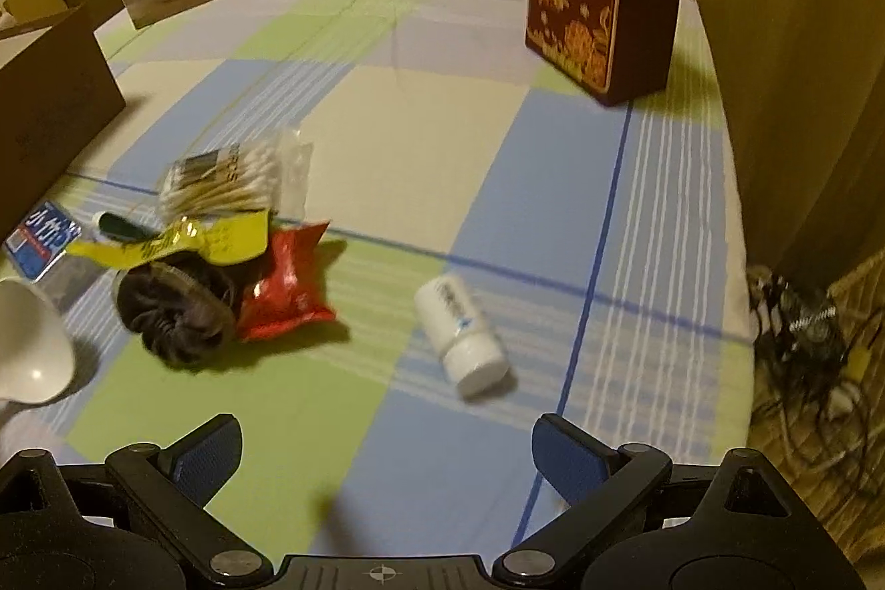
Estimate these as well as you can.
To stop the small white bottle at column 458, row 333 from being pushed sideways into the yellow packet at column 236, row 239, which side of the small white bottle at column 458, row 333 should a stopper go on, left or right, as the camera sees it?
left
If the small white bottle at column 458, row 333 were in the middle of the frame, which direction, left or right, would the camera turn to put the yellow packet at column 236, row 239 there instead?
left
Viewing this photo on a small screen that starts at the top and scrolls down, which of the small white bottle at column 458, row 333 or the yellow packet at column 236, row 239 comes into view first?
the yellow packet
